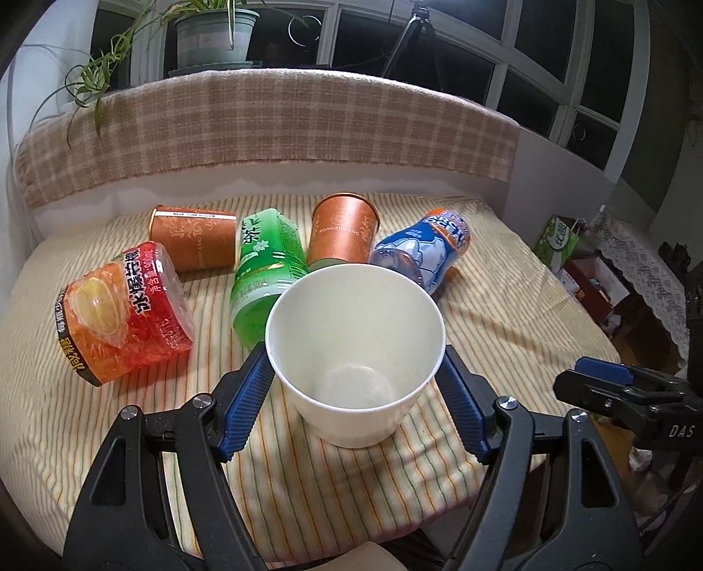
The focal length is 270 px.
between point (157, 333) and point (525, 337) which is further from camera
Probably point (525, 337).
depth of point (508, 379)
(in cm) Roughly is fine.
Looks like 20 centimeters.
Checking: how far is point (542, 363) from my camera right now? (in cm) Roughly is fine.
Somewhere near 22 centimeters.
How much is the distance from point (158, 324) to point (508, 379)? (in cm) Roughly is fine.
Straight line: 27 centimeters.
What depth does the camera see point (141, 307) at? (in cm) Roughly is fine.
It's 12 centimeters away.
